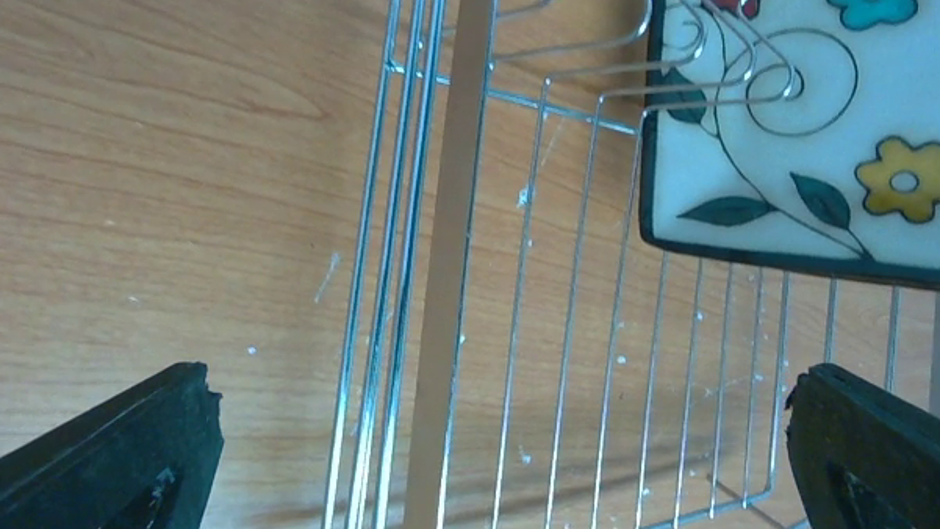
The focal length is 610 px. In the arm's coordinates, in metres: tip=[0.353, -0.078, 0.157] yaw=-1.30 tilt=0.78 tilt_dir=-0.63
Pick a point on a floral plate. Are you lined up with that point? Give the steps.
Floral plate: pixel (864, 177)
Going straight down, the gripper lands at: (249, 289)
Gap right in the picture ≈ 0.205 m
Gap up in the picture ≈ 0.038 m
Picture right, in the arm's axes = (cos(yaw), sin(yaw)) = (cos(-1.30), sin(-1.30)) = (0.267, -0.964)
Picture up, in the arm's axes = (-sin(yaw), cos(yaw)) = (0.964, 0.267)
Move = gap right · picture right + gap up · picture up = 0.205 · (0.267, -0.964) + 0.038 · (0.964, 0.267) = (0.091, -0.187) m
Goal = tip + move = (0.353, -0.078) + (0.091, -0.187) = (0.444, -0.265) m
Distance to move = √(0.091² + (-0.187)²) = 0.208 m
Lined up (within 0.02 m)? 0.208 ≥ 0.02, so no
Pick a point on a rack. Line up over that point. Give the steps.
Rack: pixel (548, 413)
Going straight down, the gripper lands at: (249, 289)
Gap right in the picture ≈ 0.137 m
Gap up in the picture ≈ -0.073 m
Picture right, in the arm's axes = (cos(yaw), sin(yaw)) = (cos(-1.30), sin(-1.30)) = (0.267, -0.964)
Picture up, in the arm's axes = (-sin(yaw), cos(yaw)) = (0.964, 0.267)
Move = gap right · picture right + gap up · picture up = 0.137 · (0.267, -0.964) + (-0.073) · (0.964, 0.267) = (-0.034, -0.152) m
Goal = tip + move = (0.353, -0.078) + (-0.034, -0.152) = (0.319, -0.230) m
Distance to move = √((-0.034)² + (-0.152)²) = 0.156 m
Lined up already (within 0.02 m)? 0.156 ≥ 0.02, so no
